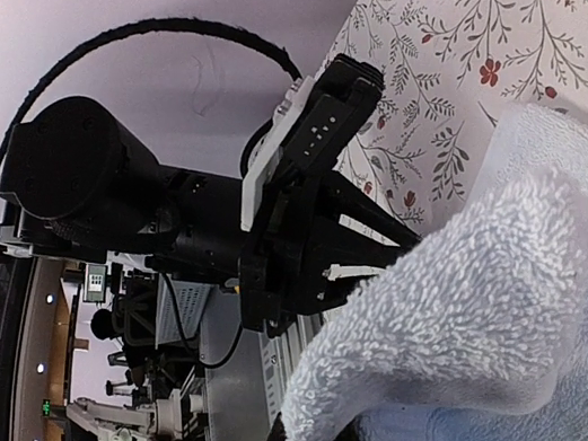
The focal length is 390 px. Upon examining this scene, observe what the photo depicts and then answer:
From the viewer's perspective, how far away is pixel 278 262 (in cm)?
18.1

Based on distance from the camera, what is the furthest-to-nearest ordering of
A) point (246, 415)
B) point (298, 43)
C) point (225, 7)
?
point (246, 415) > point (298, 43) > point (225, 7)

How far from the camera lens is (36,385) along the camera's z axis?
385.9 cm

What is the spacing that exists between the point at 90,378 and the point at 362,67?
3499 millimetres

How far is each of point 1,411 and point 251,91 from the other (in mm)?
5004

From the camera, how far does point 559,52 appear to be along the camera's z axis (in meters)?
0.156

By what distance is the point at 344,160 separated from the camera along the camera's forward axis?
14.12 inches

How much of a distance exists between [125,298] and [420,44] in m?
2.650

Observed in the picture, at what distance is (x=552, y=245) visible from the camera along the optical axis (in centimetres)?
7.1

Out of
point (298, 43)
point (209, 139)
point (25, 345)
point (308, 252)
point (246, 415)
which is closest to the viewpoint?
point (308, 252)

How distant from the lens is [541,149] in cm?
16.1

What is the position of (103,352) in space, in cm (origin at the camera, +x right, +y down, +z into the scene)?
(-171.1, 116.3, 301.0)

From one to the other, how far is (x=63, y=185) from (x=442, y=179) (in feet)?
0.703

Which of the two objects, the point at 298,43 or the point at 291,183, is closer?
the point at 291,183

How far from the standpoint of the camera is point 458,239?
0.078m

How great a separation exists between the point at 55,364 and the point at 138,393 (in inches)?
94.16

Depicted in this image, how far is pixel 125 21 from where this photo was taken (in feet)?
1.378

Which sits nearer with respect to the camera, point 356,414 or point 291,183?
point 356,414

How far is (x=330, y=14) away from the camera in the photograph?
44.8cm

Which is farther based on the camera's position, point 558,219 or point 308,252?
point 308,252

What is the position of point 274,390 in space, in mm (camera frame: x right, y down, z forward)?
(-24, 204, 430)

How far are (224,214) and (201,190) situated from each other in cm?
2.2

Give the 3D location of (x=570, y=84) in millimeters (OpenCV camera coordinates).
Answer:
(138, -70, 150)
